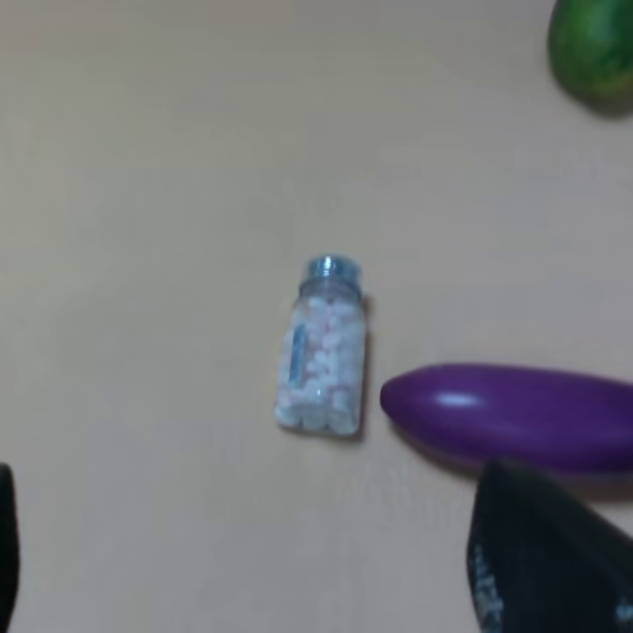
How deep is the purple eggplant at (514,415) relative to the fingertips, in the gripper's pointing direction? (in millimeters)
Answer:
206
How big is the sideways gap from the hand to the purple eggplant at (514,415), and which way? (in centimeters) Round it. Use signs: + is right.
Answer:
13
